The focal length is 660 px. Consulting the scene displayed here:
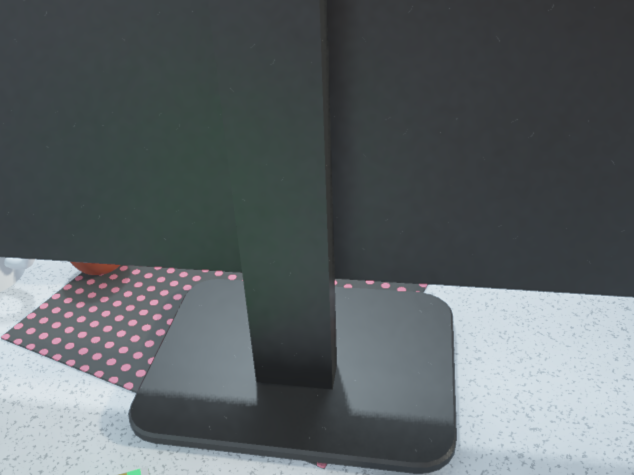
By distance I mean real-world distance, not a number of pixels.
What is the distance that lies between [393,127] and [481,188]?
0.063 meters

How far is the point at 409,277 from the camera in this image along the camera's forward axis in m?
0.425

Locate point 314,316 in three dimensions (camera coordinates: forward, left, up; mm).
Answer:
(420, 2, -51)

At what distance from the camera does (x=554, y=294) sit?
551 millimetres

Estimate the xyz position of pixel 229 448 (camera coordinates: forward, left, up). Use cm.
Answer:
(42.1, 5.6, -13.5)

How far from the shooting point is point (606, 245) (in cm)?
39.1

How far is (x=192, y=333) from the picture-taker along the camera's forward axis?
50.7 centimetres

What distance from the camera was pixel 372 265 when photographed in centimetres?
42.4

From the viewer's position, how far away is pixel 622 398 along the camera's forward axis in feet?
1.499

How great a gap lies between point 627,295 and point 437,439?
145mm

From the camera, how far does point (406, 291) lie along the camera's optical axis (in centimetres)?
54.1

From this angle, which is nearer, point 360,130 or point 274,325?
point 360,130

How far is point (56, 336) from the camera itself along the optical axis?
1.720 feet

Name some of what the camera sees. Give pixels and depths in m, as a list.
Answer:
- monitor (318, 178): 0.363 m

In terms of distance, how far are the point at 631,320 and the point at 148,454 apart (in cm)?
37.4

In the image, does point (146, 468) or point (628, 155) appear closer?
point (628, 155)

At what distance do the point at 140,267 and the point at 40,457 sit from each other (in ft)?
0.681
